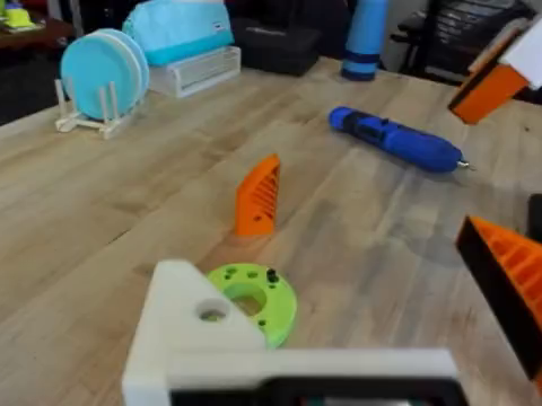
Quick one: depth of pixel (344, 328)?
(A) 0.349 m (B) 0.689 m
(A)

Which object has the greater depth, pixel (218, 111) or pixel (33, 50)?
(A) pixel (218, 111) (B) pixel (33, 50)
(B)

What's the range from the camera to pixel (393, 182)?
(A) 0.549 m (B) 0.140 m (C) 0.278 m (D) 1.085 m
(A)

